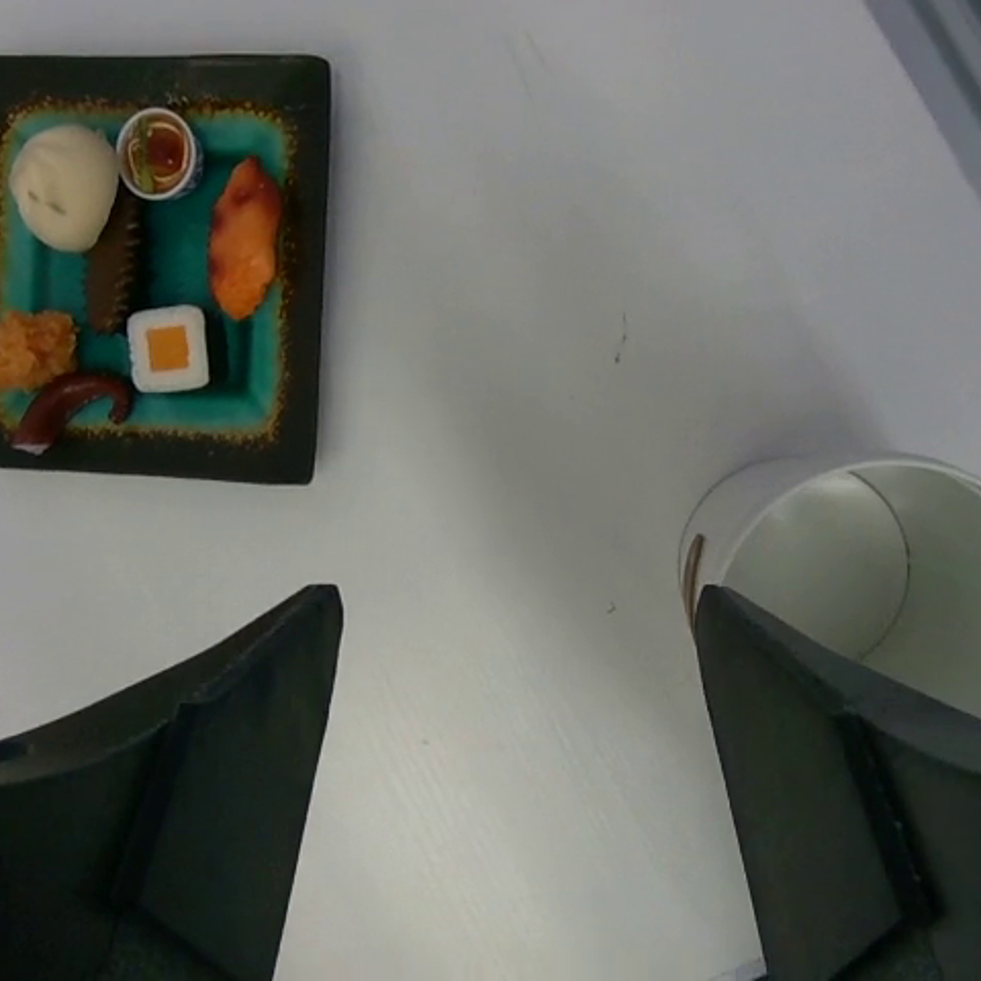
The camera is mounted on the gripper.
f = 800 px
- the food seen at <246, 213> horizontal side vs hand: left
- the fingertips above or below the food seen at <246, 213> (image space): below
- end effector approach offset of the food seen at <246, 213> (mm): 268
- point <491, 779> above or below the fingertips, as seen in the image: below
